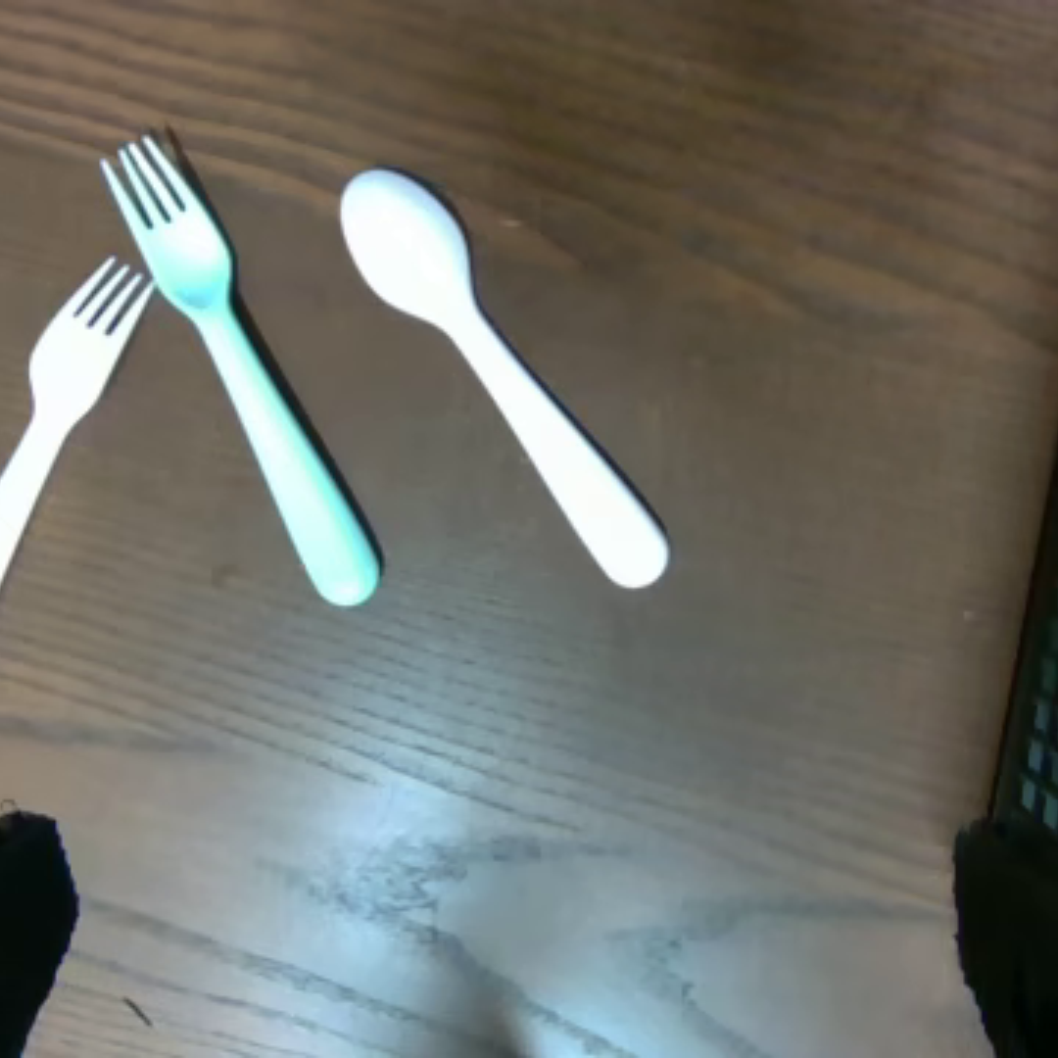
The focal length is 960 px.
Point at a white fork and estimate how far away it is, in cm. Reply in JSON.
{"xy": [86, 336], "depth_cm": 31.1}
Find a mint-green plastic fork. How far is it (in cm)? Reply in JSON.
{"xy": [163, 210], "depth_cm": 30.7}
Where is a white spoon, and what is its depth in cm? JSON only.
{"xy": [407, 236], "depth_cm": 30.5}
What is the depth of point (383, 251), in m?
0.306
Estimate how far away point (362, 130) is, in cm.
30.7
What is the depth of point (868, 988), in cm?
31.8
